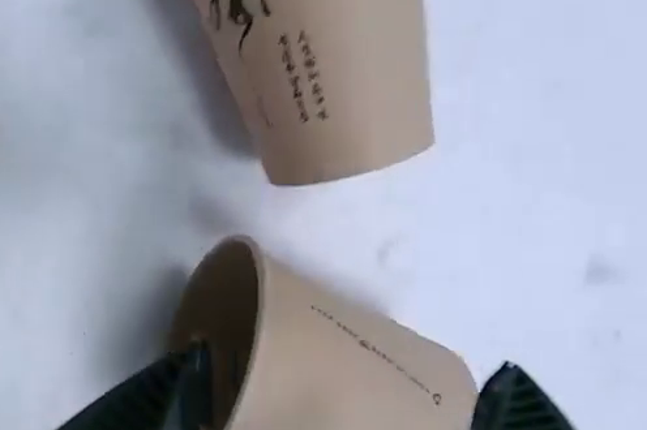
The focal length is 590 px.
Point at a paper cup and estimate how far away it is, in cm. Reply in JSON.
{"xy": [317, 35], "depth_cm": 15.5}
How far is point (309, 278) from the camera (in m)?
0.226
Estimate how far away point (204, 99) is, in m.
0.208
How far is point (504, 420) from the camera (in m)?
0.103
